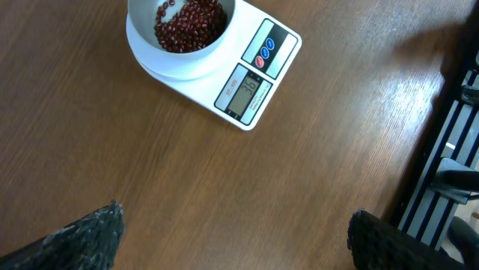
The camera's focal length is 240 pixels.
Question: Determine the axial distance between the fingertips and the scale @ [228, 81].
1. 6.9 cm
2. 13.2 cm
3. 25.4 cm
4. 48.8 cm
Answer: 3

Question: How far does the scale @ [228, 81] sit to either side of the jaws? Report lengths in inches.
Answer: Left 0.6 in.

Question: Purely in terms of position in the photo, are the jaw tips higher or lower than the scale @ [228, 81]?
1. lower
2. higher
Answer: 1

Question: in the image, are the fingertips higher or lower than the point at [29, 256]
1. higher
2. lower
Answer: 1

